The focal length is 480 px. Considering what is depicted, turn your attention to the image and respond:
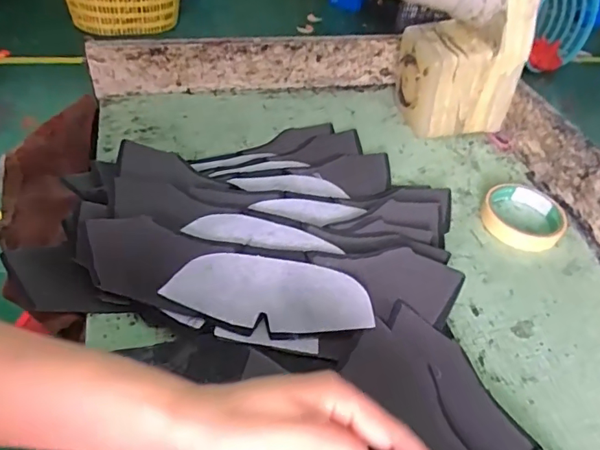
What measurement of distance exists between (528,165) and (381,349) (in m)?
0.40

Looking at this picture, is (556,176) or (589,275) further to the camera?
(556,176)

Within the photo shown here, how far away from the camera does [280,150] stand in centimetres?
59.6

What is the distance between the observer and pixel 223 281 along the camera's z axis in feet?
1.28

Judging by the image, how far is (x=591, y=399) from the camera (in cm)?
40.0

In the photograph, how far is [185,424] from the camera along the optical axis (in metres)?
0.23

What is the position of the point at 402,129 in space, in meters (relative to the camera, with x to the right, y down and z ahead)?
(0.143, -0.133, 0.674)

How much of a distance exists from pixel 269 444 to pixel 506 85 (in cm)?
55.4

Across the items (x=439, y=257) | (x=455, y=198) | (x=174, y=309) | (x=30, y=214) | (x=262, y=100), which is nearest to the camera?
(x=174, y=309)

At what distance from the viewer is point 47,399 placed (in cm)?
23.8

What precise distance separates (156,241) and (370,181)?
258 mm

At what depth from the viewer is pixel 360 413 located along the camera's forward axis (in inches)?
9.83

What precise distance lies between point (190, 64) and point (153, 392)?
0.53 metres

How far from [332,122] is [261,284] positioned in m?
0.33

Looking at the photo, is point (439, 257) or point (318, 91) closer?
point (439, 257)

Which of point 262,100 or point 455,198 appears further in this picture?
point 262,100

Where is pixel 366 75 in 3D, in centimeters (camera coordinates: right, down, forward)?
(10.2, -23.0, 74.3)

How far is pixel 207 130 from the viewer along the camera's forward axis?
2.020 feet

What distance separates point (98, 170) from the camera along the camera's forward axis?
0.50m

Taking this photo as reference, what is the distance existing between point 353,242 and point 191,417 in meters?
0.25

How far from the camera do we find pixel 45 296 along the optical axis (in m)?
0.41

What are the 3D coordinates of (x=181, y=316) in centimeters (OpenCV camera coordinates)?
(-9.4, 7.3, 38.2)

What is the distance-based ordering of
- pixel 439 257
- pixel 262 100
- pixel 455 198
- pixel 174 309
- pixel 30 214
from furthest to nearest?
1. pixel 262 100
2. pixel 455 198
3. pixel 30 214
4. pixel 439 257
5. pixel 174 309
